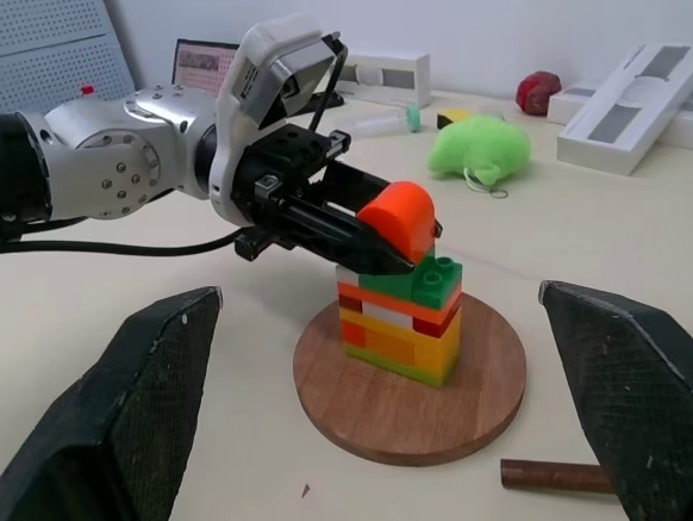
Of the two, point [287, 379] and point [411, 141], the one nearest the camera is point [287, 379].
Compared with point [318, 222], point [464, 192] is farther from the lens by 24.4 cm.
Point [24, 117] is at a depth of 23.7 cm.
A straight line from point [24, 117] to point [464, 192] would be 37.9 cm long.
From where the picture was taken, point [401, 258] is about 22.8 cm away.
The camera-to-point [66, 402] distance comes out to 6.0 cm.
